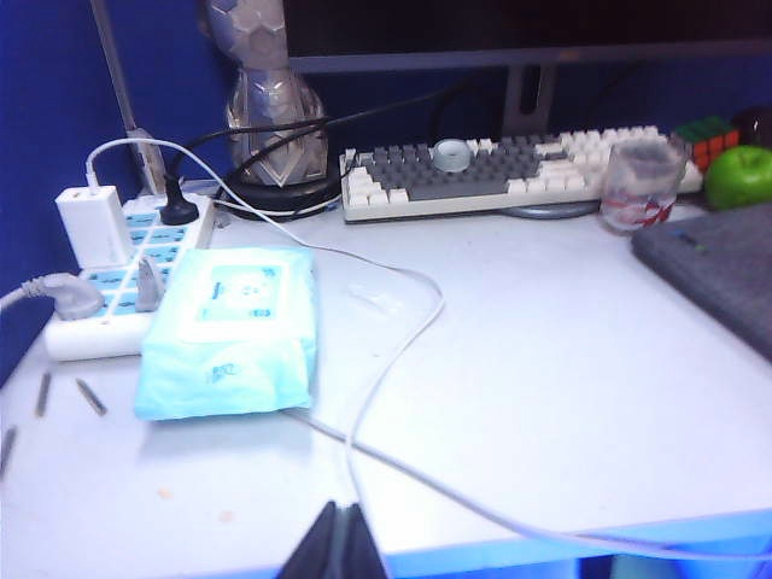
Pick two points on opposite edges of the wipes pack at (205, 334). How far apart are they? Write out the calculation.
True size ~ 12.0 cm
Endpoints: (146, 334), (316, 334)
Size in pixels = 316 - 146 = 170 px
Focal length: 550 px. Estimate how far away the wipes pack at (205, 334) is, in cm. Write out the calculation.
Distance = focal length * true size / size in pixels = 550 * 12.0 / 170 = 38.8 cm
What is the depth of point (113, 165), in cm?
66.9
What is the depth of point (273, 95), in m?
0.636
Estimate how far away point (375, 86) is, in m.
0.743
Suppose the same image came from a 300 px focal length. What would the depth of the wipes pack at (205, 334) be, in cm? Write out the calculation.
Distance = focal length * true size / size in pixels = 300 * 12.0 / 170 = 21.2 cm
